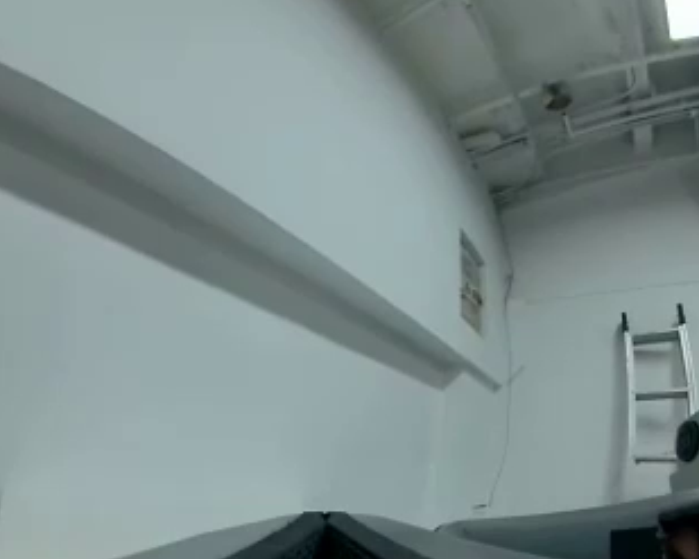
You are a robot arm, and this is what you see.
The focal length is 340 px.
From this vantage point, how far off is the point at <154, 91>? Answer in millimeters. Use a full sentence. In this image, the depth of the point at <154, 91> is roughly 668 millimeters.
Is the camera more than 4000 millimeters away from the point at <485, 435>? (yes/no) no
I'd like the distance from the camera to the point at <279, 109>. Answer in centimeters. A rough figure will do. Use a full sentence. From where the picture was taken, the point at <279, 109> is about 98 centimeters away.
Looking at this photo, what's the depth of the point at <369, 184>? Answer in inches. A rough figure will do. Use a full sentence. Looking through the camera, the point at <369, 184> is about 51 inches away.
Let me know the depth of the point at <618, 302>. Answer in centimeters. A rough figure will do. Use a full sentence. In camera coordinates, the point at <618, 302> has a depth of 206 centimeters.
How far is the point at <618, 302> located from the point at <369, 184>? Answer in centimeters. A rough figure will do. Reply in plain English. Straight-line distance, the point at <618, 302> to the point at <369, 184>: 199 centimeters.
